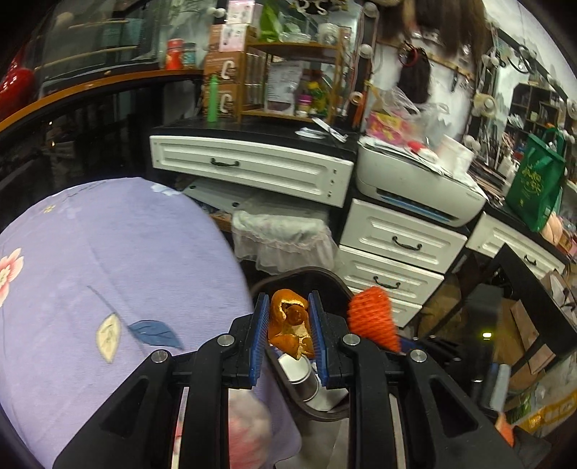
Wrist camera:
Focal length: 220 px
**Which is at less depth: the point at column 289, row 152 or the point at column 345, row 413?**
point at column 345, row 413

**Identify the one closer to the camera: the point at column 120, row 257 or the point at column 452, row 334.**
point at column 120, row 257

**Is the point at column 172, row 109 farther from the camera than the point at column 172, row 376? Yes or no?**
Yes

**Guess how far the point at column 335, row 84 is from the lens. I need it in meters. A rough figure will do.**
0.57

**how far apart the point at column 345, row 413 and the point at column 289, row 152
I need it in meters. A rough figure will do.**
0.62

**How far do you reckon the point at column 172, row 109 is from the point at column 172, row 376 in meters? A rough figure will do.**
1.47

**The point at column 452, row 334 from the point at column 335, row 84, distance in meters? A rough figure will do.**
1.15

